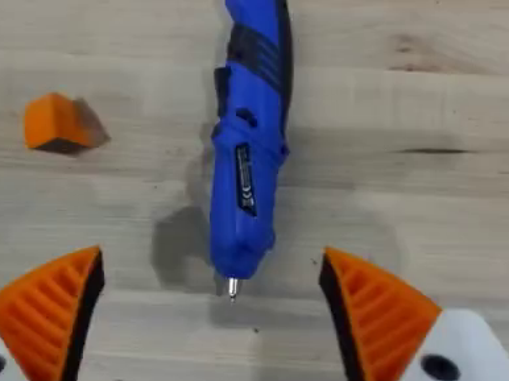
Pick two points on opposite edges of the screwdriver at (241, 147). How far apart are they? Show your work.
Real span ≈ 5.4 cm
Opposite edges: (212, 146), (287, 150)
Apparent span = √((287 − 212)² + (150 − 146)²) = 75 px
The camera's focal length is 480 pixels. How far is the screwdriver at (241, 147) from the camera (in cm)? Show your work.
Depth = focal length × real span ÷ apparent span = 480 × 5.4 ÷ 75 = 34.6 cm
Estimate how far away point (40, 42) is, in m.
0.368
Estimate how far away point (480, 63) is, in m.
0.360
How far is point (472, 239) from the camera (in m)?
0.375
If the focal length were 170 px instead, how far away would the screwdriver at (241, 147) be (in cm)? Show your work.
Depth = focal length × real span ÷ apparent span = 170 × 5.4 ÷ 75 = 12.2 cm
